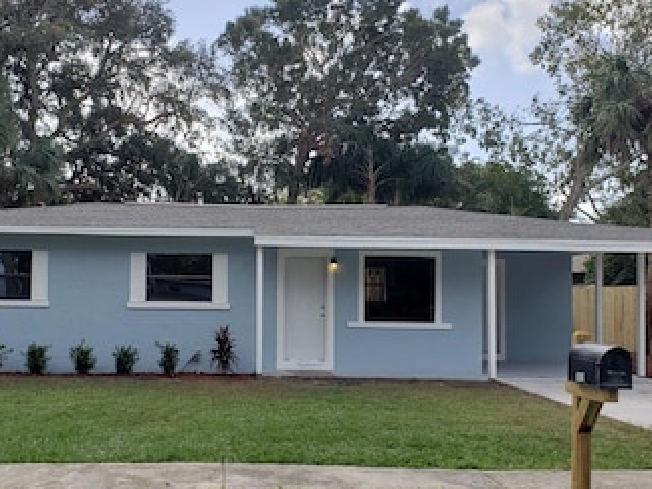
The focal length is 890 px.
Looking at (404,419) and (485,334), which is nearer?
(404,419)

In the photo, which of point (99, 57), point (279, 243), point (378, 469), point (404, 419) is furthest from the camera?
point (99, 57)

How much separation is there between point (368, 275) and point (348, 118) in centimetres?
1818

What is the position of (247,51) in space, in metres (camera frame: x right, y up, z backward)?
(-2.86, 6.96, -32.09)

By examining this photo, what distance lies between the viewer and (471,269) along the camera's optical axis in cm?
1430

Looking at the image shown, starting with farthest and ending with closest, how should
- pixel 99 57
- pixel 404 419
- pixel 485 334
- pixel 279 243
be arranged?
pixel 99 57 → pixel 485 334 → pixel 279 243 → pixel 404 419

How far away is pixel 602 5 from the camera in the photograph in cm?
2884

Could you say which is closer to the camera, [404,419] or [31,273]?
[404,419]

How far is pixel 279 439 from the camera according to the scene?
299 inches

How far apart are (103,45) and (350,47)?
9295mm

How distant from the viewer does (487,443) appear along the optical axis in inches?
303

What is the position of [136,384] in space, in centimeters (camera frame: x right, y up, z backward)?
(-266, -197, -1230)

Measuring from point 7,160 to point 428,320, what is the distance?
51.2ft

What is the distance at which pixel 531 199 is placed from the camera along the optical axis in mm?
33224

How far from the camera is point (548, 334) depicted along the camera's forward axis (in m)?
16.7

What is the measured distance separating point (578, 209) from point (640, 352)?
19.1 metres

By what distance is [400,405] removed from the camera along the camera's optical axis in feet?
34.1

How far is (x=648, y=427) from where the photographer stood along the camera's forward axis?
913cm

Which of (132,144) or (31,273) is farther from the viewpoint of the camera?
(132,144)

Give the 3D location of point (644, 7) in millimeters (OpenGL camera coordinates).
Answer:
(9753, 7295, -28458)

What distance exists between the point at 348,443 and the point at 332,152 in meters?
23.7

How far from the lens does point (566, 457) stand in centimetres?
717

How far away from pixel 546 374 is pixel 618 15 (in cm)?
1798
